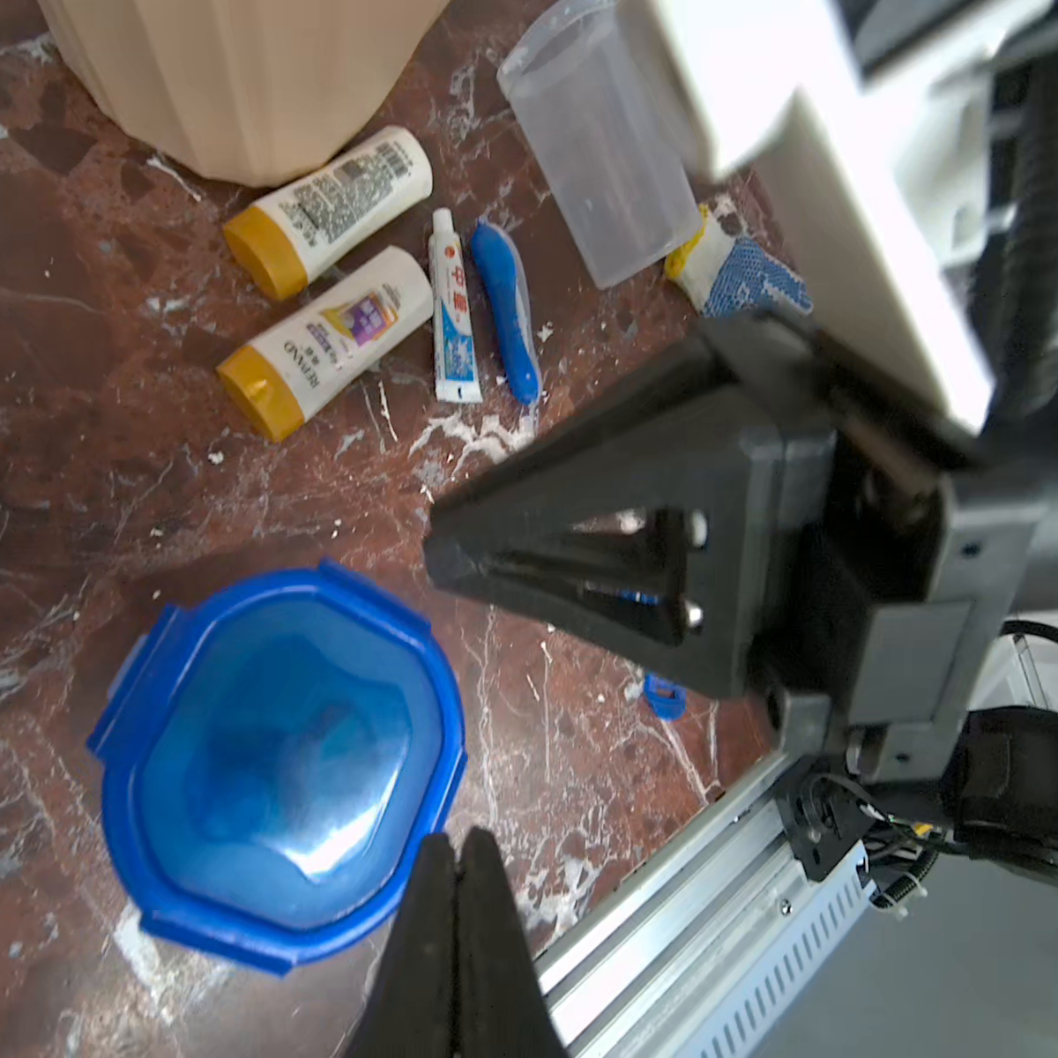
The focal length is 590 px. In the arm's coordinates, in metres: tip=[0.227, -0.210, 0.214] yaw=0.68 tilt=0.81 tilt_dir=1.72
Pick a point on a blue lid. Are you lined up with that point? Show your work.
Blue lid: at (276, 740)
Where the gripper would land, going straight down: (346, 793)
Gap right in the image: about -0.017 m
Gap up in the image: about 0.012 m
Image right, in the arm's axes = (cos(yaw), sin(yaw)) = (cos(0.68), sin(0.68)) = (0.778, 0.629)
Image up, in the arm's axes = (-sin(yaw), cos(yaw)) = (-0.629, 0.778)
Move = gap right * image right + gap up * image up = -0.017 * (0.778, 0.629) + 0.012 * (-0.629, 0.778) = (-0.021, -0.001) m
Target = tip + move = (0.227, -0.210) + (-0.021, -0.001) = (0.206, -0.211) m
Distance to move = sqrt((-0.021)^2 + (-0.001)^2) = 0.021 m
Lined up (within 0.02 m)? 0.021 >= 0.02, so no
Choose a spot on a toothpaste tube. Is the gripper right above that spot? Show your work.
Toothpaste tube: at (452, 321)
Where the gripper would land, going straight down: (346, 793)
Gap right in the image: about 0.096 m
Gap up in the image: about 0.209 m
Image right, in the arm's axes = (cos(yaw), sin(yaw)) = (cos(0.68), sin(0.68)) = (0.778, 0.629)
Image up, in the arm's axes = (-sin(yaw), cos(yaw)) = (-0.629, 0.778)
Move = gap right * image right + gap up * image up = 0.096 * (0.778, 0.629) + 0.209 * (-0.629, 0.778) = (-0.057, 0.223) m
Target = tip + move = (0.227, -0.210) + (-0.057, 0.223) = (0.170, 0.013) m
Distance to move = sqrt((-0.057)^2 + 0.223^2) = 0.230 m
Lined up (within 0.02 m)? 0.230 >= 0.02, so no
